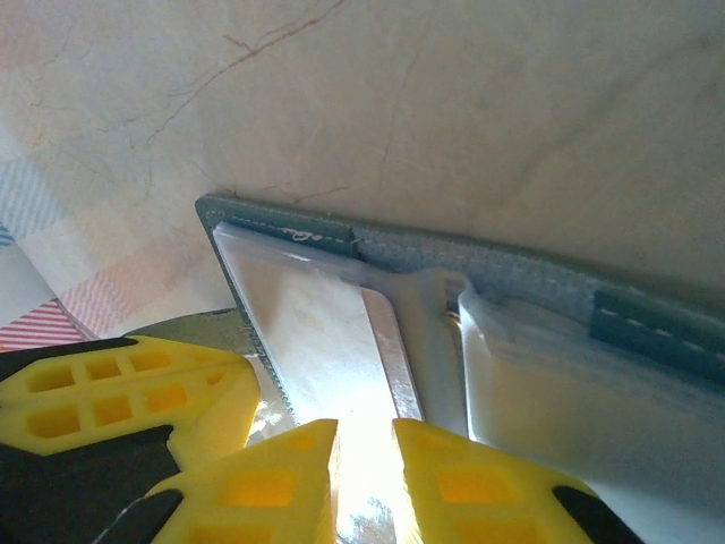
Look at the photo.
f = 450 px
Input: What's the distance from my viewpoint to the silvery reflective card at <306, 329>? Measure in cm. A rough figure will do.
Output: 10 cm
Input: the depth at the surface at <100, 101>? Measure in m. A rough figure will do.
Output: 0.13 m
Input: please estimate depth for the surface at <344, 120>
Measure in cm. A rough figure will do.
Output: 7 cm
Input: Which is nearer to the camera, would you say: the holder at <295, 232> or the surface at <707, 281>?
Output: the surface at <707, 281>
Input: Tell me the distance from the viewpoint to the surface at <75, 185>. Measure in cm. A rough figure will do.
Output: 20 cm
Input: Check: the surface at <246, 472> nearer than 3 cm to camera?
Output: no
